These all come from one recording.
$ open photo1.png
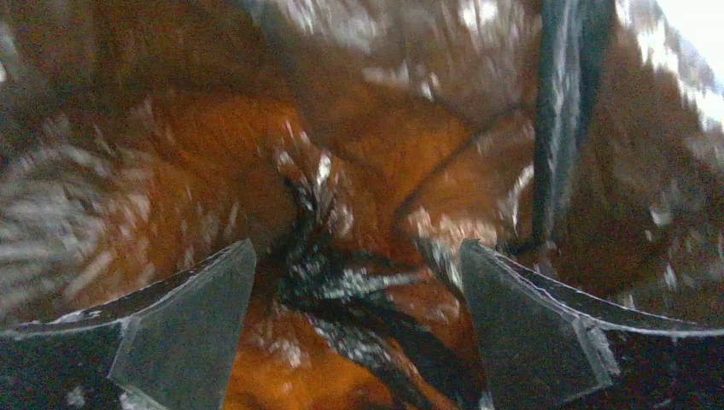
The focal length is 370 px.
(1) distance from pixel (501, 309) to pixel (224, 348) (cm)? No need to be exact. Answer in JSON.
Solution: {"result_cm": 9}
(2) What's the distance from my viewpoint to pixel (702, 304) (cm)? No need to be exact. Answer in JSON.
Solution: {"result_cm": 11}
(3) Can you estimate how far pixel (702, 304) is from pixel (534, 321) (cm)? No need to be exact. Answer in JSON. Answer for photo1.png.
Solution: {"result_cm": 7}
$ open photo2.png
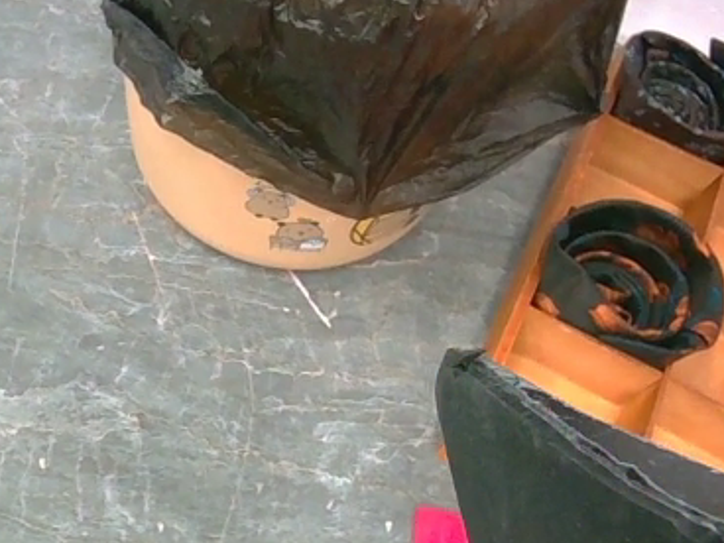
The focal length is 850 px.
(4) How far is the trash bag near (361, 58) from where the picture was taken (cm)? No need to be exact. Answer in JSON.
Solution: {"result_cm": 33}
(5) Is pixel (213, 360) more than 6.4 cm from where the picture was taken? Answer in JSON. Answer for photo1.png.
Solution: {"result": true}
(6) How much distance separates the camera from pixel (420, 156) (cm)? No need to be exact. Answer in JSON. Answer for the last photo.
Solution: {"result_cm": 39}
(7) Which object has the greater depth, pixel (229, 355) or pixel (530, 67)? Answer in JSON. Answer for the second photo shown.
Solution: {"result": "pixel (229, 355)"}
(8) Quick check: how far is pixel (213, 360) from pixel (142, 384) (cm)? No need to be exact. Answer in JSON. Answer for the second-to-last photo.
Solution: {"result_cm": 4}
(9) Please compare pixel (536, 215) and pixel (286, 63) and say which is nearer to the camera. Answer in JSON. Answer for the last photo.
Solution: {"result": "pixel (286, 63)"}
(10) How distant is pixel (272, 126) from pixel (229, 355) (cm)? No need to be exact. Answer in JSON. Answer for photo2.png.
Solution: {"result_cm": 17}
